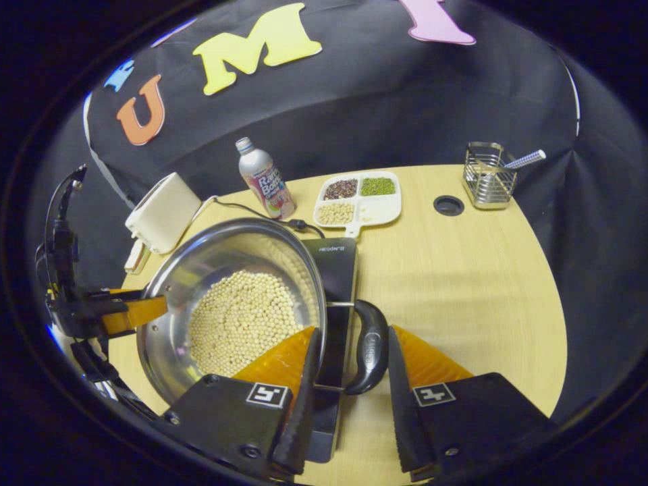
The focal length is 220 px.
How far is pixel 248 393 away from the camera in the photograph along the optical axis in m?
0.065

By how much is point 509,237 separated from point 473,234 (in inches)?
2.52

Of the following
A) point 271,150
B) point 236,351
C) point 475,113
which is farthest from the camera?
point 271,150

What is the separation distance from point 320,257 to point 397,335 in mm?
170

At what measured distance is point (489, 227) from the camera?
0.266 m

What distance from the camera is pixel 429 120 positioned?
15.40 inches

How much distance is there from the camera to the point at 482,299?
20.8 centimetres

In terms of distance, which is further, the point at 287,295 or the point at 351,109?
the point at 351,109

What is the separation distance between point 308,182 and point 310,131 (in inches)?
6.21

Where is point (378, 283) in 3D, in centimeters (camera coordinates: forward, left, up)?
(27.7, -7.1, -6.1)

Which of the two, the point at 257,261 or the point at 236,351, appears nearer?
the point at 236,351

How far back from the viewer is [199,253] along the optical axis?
25.0cm

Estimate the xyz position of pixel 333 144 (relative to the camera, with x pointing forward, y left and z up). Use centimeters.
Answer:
(50.6, -1.9, 28.9)

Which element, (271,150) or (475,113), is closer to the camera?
(475,113)

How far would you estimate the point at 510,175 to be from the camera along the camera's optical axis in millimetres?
215

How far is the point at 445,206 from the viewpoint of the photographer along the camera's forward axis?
1.062 feet

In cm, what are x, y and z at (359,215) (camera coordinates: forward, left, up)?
(36.2, -6.0, 5.3)

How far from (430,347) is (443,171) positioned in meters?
0.419

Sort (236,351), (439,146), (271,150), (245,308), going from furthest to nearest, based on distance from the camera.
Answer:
1. (271,150)
2. (439,146)
3. (245,308)
4. (236,351)

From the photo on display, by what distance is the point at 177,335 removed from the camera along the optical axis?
0.222m

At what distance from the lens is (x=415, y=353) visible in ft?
0.327

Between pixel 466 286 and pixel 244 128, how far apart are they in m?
0.637

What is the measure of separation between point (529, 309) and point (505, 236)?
13.6 cm
